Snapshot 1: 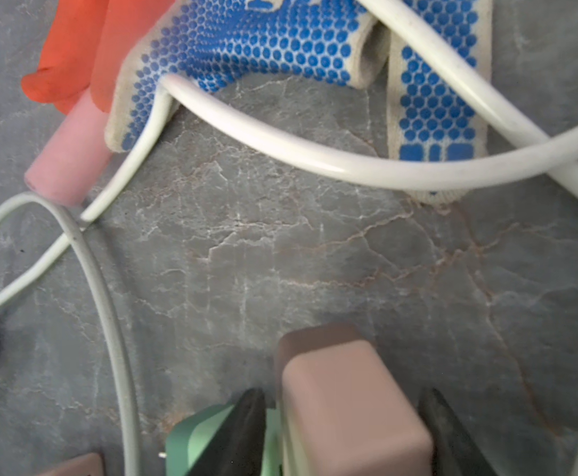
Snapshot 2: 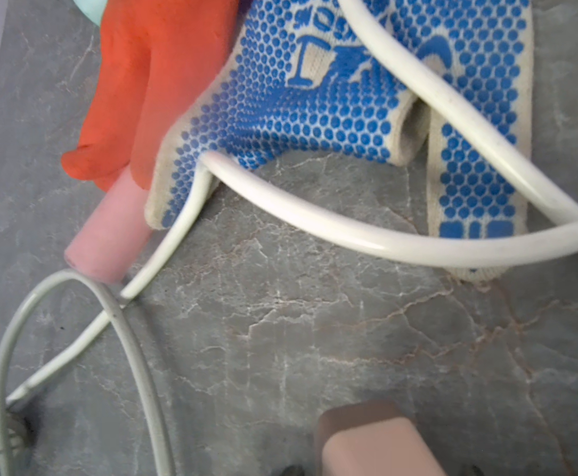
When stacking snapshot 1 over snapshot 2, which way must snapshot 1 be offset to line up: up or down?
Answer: Down.
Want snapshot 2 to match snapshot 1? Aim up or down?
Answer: Down.
